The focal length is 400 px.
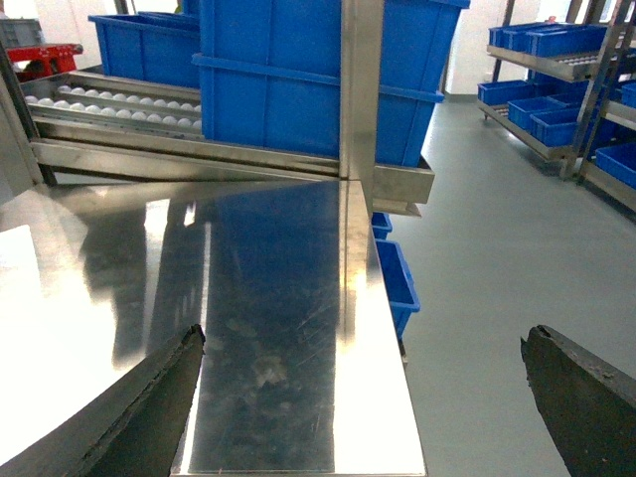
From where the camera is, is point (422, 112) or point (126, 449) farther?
point (422, 112)

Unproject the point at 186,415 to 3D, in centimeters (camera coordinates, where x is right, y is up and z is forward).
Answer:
(-3.3, -4.0, 9.4)

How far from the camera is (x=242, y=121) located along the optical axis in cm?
80.2

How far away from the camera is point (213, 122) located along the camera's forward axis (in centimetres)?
80.6

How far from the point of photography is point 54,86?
41.87 inches

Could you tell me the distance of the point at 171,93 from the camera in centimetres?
113.7

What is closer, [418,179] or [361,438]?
[361,438]

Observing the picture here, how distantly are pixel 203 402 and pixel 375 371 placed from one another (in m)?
0.150

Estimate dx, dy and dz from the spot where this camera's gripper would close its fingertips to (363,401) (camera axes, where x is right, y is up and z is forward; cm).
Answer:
(2.3, -10.5, 22.8)

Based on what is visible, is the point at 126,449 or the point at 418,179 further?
the point at 418,179

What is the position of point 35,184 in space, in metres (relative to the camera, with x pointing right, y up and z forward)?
(-0.553, 0.121, 0.758)

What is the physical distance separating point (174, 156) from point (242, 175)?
0.453ft

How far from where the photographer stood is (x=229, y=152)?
30.73 inches

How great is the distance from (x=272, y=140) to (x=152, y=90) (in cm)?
54.7

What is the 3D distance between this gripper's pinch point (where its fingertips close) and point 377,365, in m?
0.279

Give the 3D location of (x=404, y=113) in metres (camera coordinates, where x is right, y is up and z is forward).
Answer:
(0.157, 0.262, 0.777)

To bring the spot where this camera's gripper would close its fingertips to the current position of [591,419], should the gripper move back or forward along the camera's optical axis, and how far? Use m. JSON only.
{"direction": "back", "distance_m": 0.025}

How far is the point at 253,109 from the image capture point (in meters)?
0.789

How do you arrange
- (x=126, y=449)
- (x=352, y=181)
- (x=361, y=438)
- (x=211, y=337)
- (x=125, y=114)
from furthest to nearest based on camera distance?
(x=125, y=114) > (x=352, y=181) > (x=211, y=337) > (x=361, y=438) > (x=126, y=449)

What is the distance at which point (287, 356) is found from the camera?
14.66 inches

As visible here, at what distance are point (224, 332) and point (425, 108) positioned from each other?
1.940 ft

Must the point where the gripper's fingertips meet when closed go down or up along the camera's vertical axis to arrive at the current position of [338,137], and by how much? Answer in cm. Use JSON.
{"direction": "up", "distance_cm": 24.6}

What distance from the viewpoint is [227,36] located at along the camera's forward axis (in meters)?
0.723

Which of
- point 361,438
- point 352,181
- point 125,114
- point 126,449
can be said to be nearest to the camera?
point 126,449

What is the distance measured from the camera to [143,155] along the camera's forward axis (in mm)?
757

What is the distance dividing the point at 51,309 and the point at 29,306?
0.091 ft

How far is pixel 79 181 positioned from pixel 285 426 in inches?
28.32
